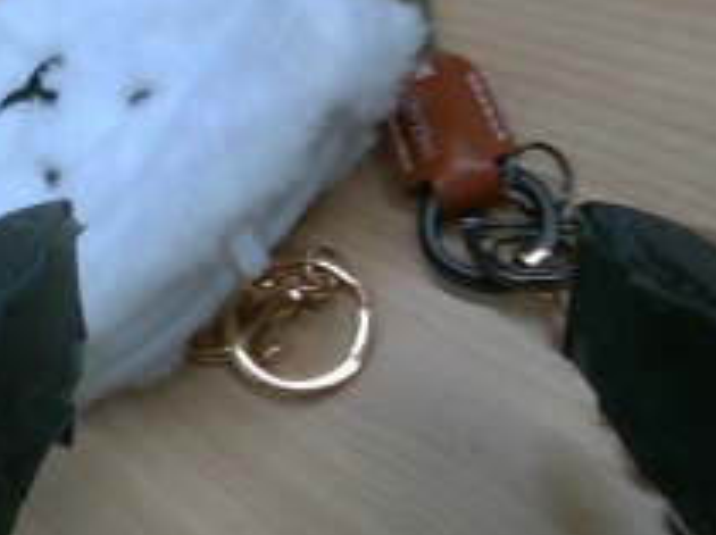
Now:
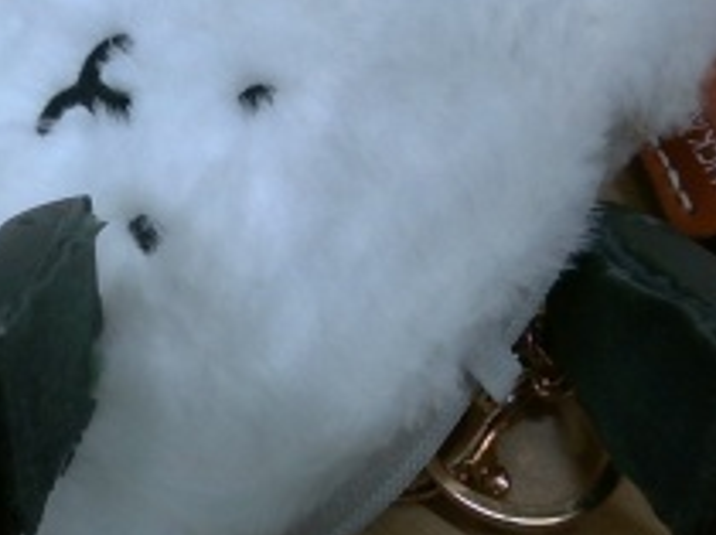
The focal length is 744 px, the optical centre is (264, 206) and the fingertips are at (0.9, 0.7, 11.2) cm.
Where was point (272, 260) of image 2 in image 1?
[123, 182]
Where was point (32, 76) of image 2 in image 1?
out of view
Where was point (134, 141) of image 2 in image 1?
[55, 119]
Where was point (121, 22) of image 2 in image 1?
[59, 47]
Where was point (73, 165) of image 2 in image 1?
[12, 133]
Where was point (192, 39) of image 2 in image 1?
[103, 58]
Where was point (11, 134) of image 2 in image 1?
out of view
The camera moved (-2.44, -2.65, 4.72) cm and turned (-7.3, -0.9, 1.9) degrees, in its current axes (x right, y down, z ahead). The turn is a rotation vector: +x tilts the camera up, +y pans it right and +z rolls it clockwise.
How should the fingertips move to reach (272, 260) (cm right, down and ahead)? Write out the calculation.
Match in image 1: (123, 182)
Lens distortion: small
Without the rotation = (123, 182) rotated by (7.3, 0.9, -1.9) degrees = (131, 91)
Disparity in y = 91 - 260 = -169 px
Pixels from centre = 91 - 206 = -115 px
Depth = (focal length × move down - pixels from centre × move ahead) / disparity = (744 × (-2.65) - (-115) × 4.72) / (-169) = (-1971.6 - (-542.8)) / (-169) = -1428.8 / (-169) = 8.5 cm
Right of the camera = (x - centre x) × depth / focal length = (272 - 264) × 8.5 / 744 = 0.1 cm
Down from the camera = (y - centre y) × depth / focal length = (260 - 206) × 8.5 / 744 = 0.6 cm
Offset = (right, down, depth) - fingertips = (0.1, 0.6, 8.5) - (0.9, 0.7, 11.2) = (-0.8, -0.1, -2.7) cm
Would closing now pinch that exact spot? maybe
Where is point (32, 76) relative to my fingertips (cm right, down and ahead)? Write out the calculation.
Match in image 1: out of view, so can't triangulate
Depth ≈ 12.4 cm
Right of the camera = (x - centre x) × depth / focal length = (32 - 264) × 12.4 / 744 = -3.9 cm
Down from the camera = (y - centre y) × depth / focal length = (76 - 206) × 12.4 / 744 = -2.2 cm
Offset = (right, down, depth) - fingertips = (-3.9, -2.2, 12.4) - (0.9, 0.7, 11.2) = (-4.8, -2.9, 1.2) cm
Would closing now pinch that exact spot? no
